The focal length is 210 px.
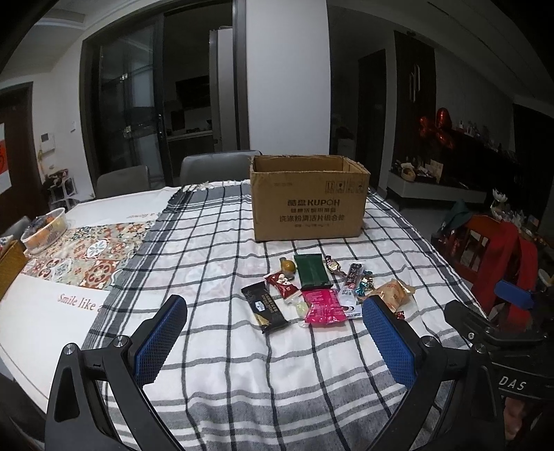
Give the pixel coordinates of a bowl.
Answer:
(45, 229)

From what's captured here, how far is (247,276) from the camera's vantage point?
14.22 inches

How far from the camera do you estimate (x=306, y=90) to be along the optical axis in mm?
1237

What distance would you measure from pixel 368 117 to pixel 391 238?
3.12m

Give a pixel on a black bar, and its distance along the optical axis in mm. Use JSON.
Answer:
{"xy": [265, 307], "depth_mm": 294}

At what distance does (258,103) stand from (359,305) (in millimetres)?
1450

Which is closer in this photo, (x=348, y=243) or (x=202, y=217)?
(x=348, y=243)

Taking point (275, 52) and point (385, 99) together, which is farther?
point (385, 99)

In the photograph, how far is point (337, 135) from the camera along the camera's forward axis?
132.20 inches

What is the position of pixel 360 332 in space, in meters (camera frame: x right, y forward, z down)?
(0.119, 0.255, 0.133)

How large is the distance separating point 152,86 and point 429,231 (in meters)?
2.92

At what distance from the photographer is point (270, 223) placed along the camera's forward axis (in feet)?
1.39

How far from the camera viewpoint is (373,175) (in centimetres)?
285.6

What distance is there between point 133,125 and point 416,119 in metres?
3.03

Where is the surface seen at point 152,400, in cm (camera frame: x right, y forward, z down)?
(-14.6, 16.6, 19.6)

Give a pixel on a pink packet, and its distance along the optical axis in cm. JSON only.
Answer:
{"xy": [324, 307], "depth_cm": 27.1}

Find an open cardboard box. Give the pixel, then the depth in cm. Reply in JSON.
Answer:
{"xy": [308, 208], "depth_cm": 40.8}

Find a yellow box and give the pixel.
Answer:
(10, 267)

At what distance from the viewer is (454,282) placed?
0.30 m

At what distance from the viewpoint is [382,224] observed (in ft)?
1.65

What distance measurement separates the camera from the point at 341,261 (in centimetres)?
39.0

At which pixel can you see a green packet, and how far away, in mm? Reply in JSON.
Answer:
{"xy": [312, 271], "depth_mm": 355}

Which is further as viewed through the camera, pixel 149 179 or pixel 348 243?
pixel 149 179
